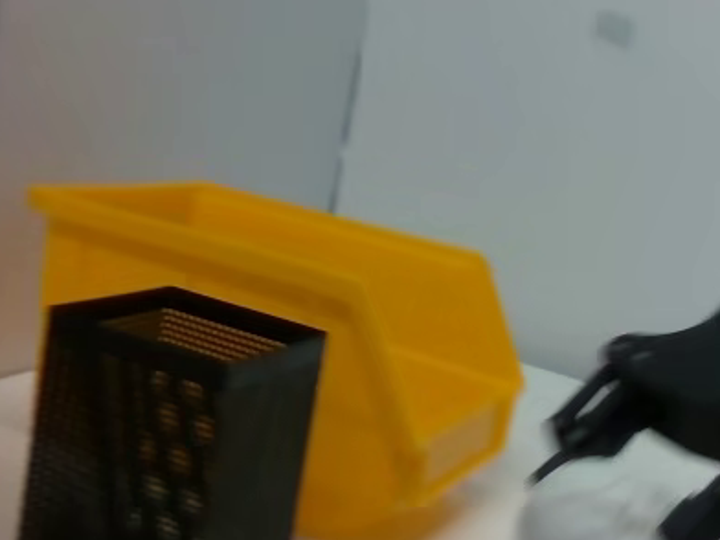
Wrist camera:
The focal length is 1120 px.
**Question:** Distance of the spot at pixel <324, 447> from the lens in millimeters?
**Answer:** 475 mm.

**Question:** Please give distance of the spot at pixel <438, 399> from the spot at pixel <147, 461>. Answer in millimeters.
**Answer:** It comes to 242 mm.

**Question:** Kindly provide the distance between the spot at pixel <324, 447> and the spot at pixel <118, 24>. Answer in millimeters.
**Answer:** Looks like 290 mm.

**Question:** From where this photo was taken, how far away is the spot at pixel <147, 461> in millimeters?
**Answer:** Its depth is about 358 mm.

**Question:** Looking at this photo, what's the depth of the spot at pixel <236, 101> in millimeters?
**Answer:** 756 mm, roughly.

